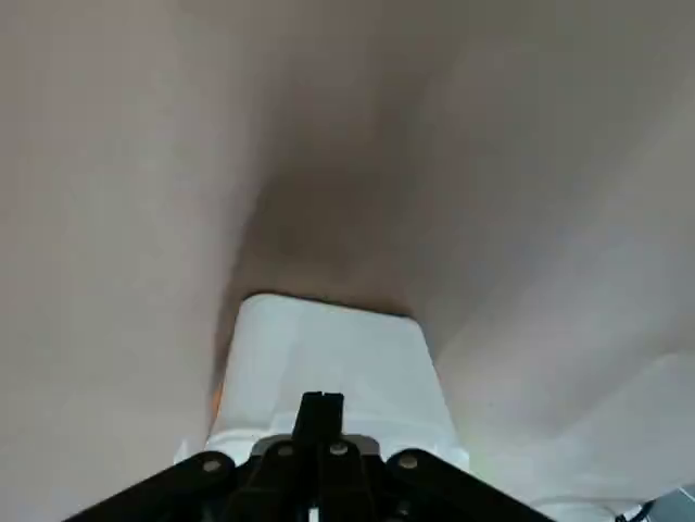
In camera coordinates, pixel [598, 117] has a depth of 21.6 cm.
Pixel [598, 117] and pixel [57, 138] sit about 27.3 cm from each other.
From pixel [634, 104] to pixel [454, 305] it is 16.1 cm.
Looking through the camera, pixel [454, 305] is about 30.6 cm away.
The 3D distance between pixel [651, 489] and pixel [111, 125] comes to 81.0 cm.
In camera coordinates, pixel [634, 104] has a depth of 21.3 cm.
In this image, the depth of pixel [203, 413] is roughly 38.0 cm.
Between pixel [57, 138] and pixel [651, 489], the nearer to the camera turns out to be pixel [57, 138].
